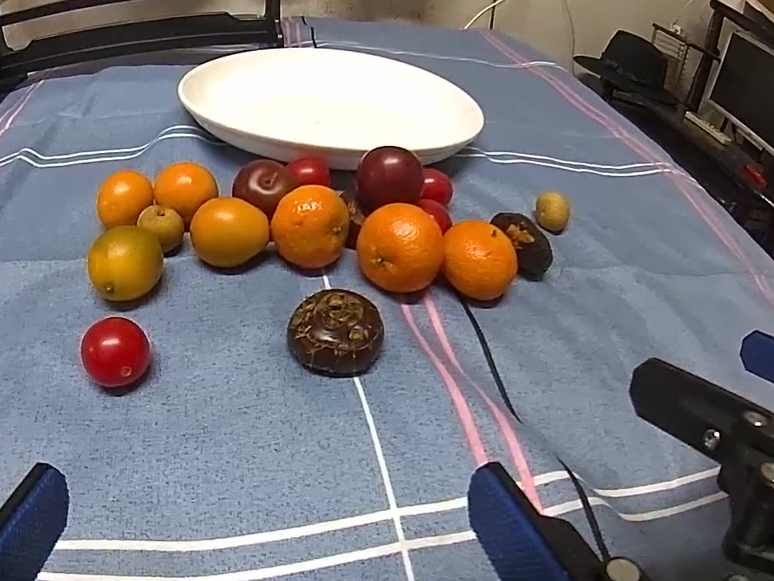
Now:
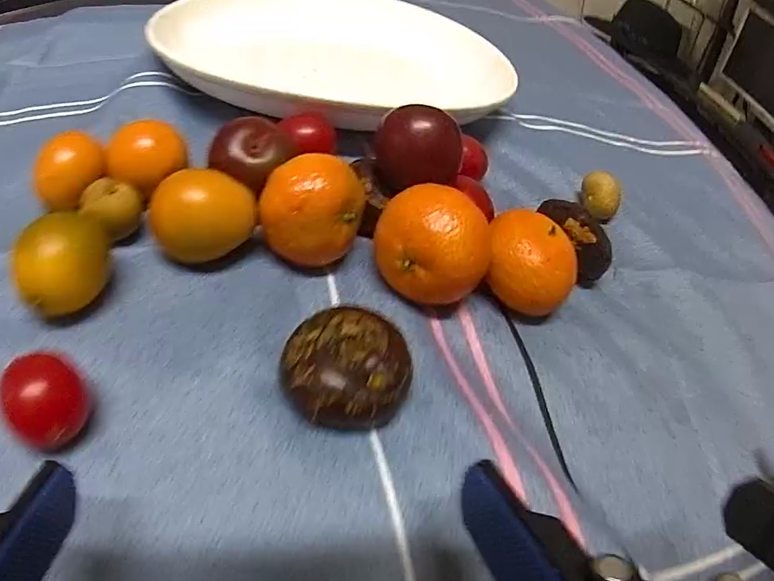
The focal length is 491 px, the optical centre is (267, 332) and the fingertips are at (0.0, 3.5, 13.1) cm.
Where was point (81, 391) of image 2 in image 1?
[145, 345]
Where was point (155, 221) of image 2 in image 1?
[195, 236]
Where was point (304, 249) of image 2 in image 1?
[305, 254]
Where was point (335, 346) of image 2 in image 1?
[325, 313]
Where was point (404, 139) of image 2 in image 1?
[378, 172]
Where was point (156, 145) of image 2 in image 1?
[193, 181]
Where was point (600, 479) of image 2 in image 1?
[542, 416]
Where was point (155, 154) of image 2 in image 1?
[193, 187]
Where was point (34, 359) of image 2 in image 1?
[110, 322]
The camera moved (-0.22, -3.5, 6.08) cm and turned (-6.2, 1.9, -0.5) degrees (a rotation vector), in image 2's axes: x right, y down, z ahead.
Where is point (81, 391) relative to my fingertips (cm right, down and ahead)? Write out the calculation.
Match in image 1: (145, 345)
Lens distortion: small
With the camera's turn undone = (145, 345) rotated by (6.2, -1.9, 0.5) degrees = (127, 290)
Parallax in y = 290 - 391 = -101 px
Pixels from centre = 290 - 332 = -42 px
Depth = (focal length × move down - pixels from centre × move ahead) / parallax = (491 × (-3.5) - (-42) × 6.08) / (-101) = (-1718.5 - (-255.36)) / (-101) = -1463.14 / (-101) = 14.5 cm
Right of the camera ≈ -5.8 cm
Down from the camera ≈ 1.9 cm
Offset = (right, down, depth) - fingertips = (-5.8, 1.9, 14.5) - (0.0, 3.5, 13.1) = (-5.8, -1.6, 1.4) cm
Is that point where the fingertips would close? no
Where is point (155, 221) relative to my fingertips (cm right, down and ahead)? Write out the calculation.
Match in image 1: (195, 236)
Lens distortion: small
With the camera's turn undone = (195, 236) rotated by (6.2, -1.9, 0.5) degrees = (177, 178)
Parallax in y = 178 - 221 = -43 px
Pixels from centre = 178 - 332 = -154 px
Depth = (focal length × move down - pixels from centre × move ahead) / parallax = (491 × (-3.5) - (-154) × 6.08) / (-43) = (-1718.5 - (-936.32)) / (-43) = -782.18 / (-43) = 18.2 cm
Right of the camera ≈ -4.3 cm
Down from the camera ≈ -4.3 cm
Offset = (right, down, depth) - fingertips = (-4.3, -4.3, 18.2) - (0.0, 3.5, 13.1) = (-4.3, -7.8, 5.1) cm
Is that point where the fingertips would close? no
